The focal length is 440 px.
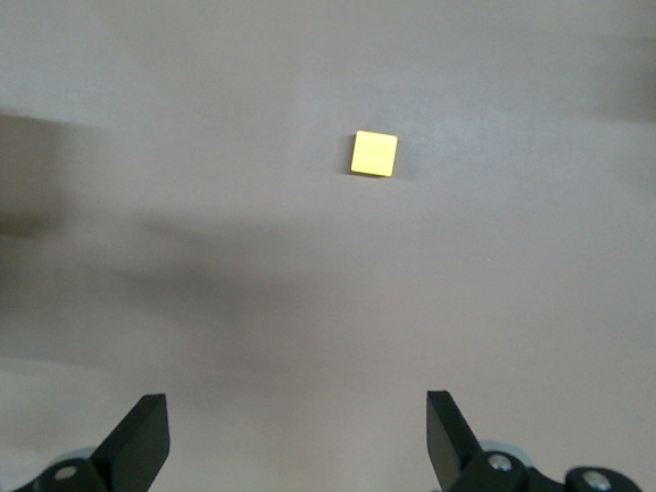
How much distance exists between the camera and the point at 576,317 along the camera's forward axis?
603 mm

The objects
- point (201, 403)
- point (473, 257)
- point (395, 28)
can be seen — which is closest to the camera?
point (395, 28)

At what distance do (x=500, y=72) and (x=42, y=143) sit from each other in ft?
2.037

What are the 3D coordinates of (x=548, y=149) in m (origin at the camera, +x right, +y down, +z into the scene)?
(0.287, -0.126, 0.567)

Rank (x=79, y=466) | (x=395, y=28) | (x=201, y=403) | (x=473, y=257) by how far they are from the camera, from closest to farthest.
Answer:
1. (x=79, y=466)
2. (x=395, y=28)
3. (x=473, y=257)
4. (x=201, y=403)

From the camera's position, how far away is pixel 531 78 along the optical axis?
554mm

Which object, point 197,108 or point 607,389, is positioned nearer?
point 197,108

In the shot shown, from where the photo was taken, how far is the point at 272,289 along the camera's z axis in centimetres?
61.8

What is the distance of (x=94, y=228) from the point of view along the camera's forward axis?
617 millimetres

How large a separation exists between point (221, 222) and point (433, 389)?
383mm

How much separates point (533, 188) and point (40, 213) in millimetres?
681

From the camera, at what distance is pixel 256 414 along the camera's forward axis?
0.653 m

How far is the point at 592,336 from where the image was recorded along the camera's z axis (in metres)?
0.607

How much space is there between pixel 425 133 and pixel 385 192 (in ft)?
0.302

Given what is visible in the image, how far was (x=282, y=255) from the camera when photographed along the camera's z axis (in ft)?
2.000

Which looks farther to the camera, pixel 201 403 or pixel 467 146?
pixel 201 403

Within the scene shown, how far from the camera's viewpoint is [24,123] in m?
0.595

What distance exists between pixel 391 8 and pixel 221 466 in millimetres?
693

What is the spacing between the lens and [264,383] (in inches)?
25.33

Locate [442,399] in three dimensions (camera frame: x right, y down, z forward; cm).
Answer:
(3.6, 4.8, 13.8)

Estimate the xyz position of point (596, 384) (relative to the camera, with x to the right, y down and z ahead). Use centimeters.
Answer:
(37.8, 19.6, 61.8)

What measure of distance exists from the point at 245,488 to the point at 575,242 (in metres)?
0.601

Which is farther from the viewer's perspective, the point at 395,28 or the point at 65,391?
the point at 65,391
